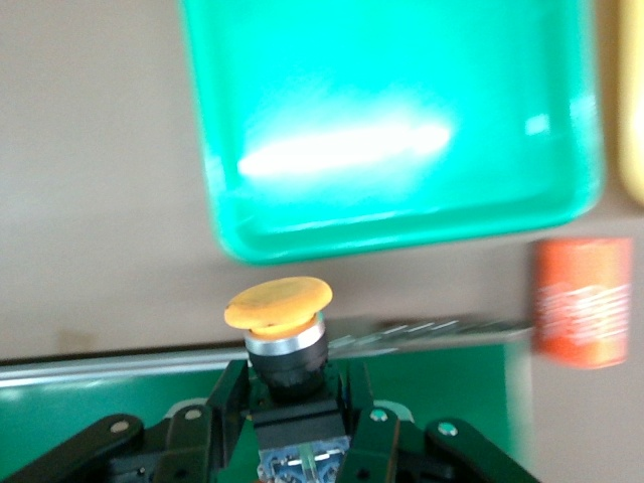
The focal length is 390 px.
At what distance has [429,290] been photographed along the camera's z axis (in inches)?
11.20

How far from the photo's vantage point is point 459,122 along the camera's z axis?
0.273 m

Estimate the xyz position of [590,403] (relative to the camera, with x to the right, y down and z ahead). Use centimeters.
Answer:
(20.1, 12.1, 29.2)

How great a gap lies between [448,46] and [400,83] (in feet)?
0.134

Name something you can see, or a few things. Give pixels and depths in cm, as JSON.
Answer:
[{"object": "held orange-yellow button", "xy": [279, 307], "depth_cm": 13.4}]

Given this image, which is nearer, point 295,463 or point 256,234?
point 295,463

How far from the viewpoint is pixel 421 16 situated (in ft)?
0.876

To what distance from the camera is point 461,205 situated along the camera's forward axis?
278mm

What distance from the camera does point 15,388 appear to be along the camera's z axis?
220mm

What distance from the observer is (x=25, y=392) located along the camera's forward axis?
220mm

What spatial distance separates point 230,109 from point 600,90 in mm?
257

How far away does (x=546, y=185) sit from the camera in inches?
10.80

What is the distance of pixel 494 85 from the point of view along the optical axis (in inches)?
10.64

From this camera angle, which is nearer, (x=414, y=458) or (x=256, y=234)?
(x=414, y=458)

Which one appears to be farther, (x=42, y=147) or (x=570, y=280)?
(x=42, y=147)

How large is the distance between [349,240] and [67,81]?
23.0 cm

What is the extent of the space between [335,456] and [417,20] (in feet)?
0.888

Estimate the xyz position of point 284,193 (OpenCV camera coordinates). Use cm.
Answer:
(-2.9, -3.5, 27.9)
